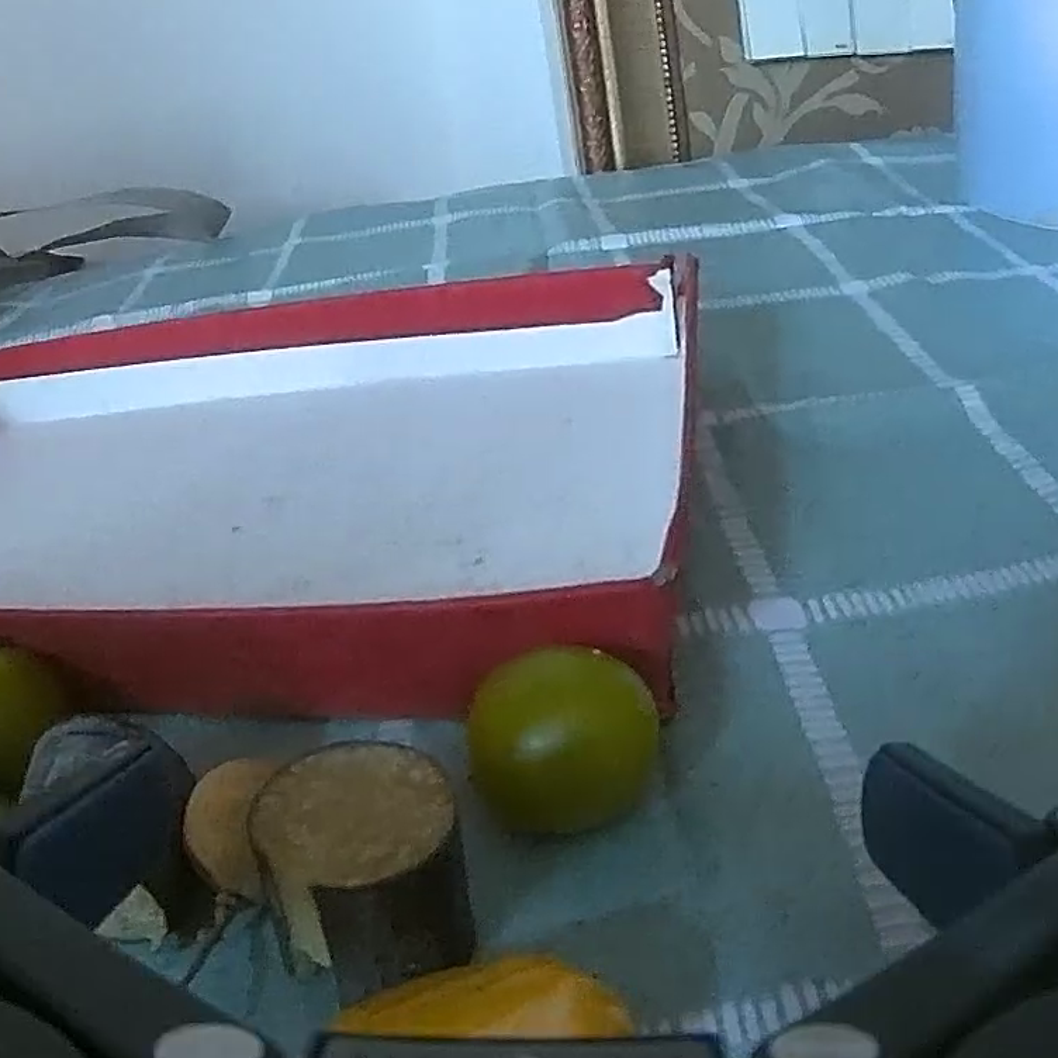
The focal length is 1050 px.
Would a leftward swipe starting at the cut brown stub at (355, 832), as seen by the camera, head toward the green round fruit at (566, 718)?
no
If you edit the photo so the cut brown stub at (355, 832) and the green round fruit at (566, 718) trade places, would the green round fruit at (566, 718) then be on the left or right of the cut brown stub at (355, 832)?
left
